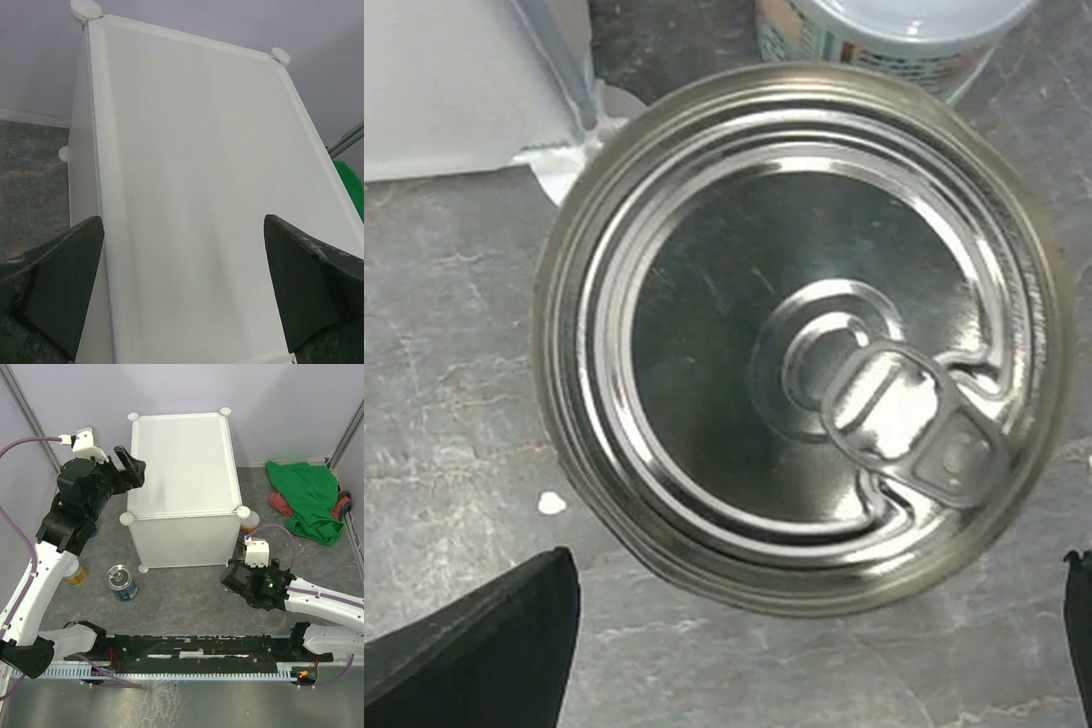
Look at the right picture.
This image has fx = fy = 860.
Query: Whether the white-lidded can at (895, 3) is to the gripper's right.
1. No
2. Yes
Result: 2. Yes
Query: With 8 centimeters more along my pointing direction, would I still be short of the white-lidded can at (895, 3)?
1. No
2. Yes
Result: 2. Yes
